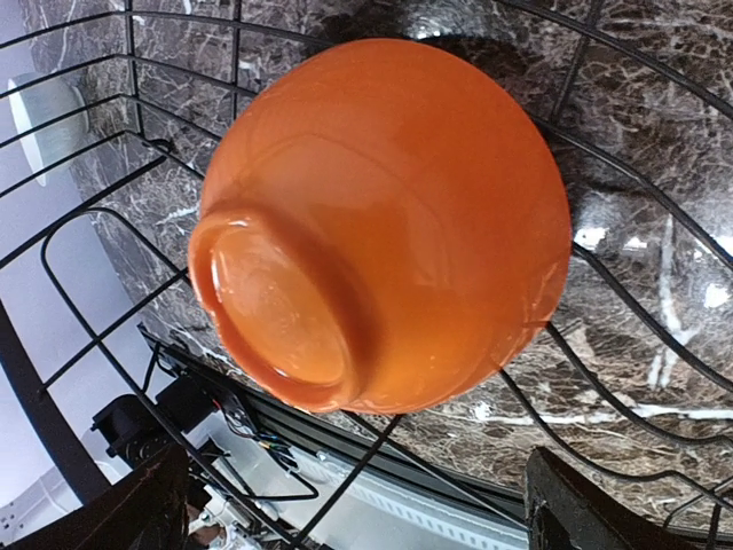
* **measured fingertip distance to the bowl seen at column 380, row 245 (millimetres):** 62
